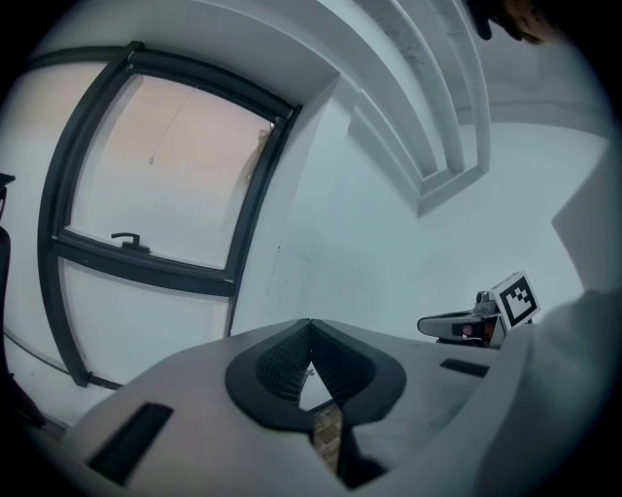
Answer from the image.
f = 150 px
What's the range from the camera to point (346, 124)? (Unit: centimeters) Approximately 40.5 centimeters
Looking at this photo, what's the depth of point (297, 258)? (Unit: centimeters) Approximately 38.7 centimeters
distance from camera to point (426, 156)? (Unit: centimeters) Approximately 82.2 centimeters
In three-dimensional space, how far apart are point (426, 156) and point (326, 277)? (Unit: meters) Approximately 1.169 meters
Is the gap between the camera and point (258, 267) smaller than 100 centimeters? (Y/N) Y
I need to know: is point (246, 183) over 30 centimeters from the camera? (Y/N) Y
